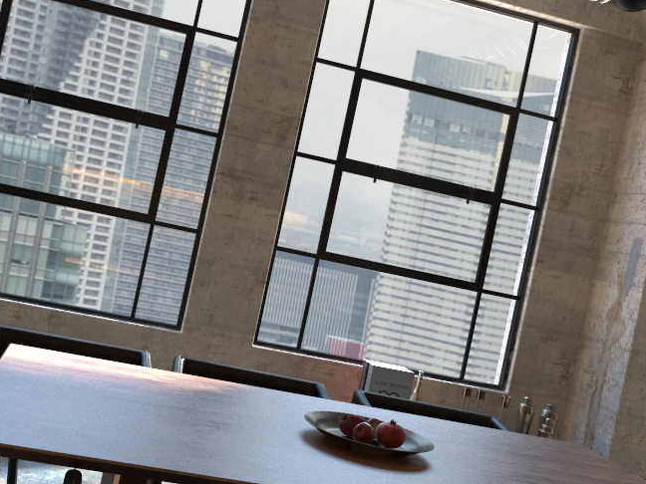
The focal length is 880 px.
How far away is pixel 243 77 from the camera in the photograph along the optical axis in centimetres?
553

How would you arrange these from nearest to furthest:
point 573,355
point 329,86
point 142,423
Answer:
point 142,423 → point 329,86 → point 573,355

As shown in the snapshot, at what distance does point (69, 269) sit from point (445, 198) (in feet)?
8.18

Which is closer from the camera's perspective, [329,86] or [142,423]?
[142,423]

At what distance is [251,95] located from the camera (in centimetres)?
555

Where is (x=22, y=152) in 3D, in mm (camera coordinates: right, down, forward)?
(-1838, -545, 5309)

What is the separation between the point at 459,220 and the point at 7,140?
9.71ft

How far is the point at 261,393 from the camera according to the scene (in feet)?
11.2

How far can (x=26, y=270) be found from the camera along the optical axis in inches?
211

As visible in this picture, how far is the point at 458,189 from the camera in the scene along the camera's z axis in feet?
19.6

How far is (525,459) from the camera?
330 cm

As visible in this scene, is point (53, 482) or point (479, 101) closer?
point (53, 482)

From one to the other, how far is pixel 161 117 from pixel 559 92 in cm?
272

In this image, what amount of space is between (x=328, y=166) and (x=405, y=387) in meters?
1.49

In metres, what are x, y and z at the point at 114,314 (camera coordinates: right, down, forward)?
(-1.30, 0.45, 5.47)

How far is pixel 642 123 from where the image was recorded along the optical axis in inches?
235

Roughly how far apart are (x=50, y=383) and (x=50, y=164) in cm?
283

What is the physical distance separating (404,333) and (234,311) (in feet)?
3.82

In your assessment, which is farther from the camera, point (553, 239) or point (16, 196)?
point (553, 239)

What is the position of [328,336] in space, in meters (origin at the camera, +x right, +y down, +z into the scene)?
(0.03, 0.62, 5.83)

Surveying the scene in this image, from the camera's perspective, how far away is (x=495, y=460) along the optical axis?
316 centimetres

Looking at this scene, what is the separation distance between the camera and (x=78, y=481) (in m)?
2.11

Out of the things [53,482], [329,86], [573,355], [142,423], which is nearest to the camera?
[142,423]
